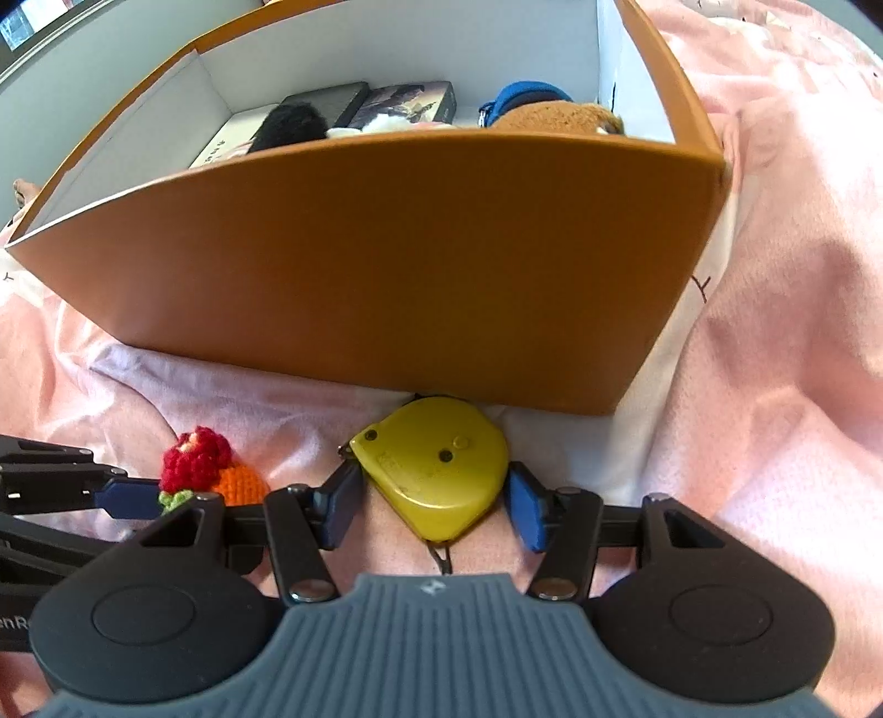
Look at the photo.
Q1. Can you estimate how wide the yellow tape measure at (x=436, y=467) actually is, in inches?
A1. 1.8

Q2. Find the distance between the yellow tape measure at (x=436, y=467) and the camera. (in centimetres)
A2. 13.5

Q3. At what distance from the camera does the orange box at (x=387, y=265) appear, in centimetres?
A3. 8.9

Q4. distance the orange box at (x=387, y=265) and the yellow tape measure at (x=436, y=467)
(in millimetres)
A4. 73

